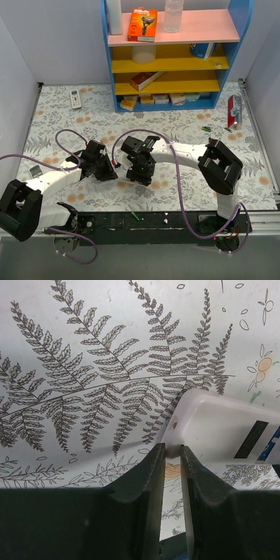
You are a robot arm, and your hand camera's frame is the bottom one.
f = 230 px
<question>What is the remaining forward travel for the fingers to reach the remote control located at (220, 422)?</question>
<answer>17mm</answer>
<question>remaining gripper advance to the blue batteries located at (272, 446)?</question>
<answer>30mm</answer>
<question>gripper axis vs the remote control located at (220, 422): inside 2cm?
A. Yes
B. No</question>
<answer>B</answer>
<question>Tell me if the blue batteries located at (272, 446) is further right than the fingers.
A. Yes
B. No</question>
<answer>A</answer>
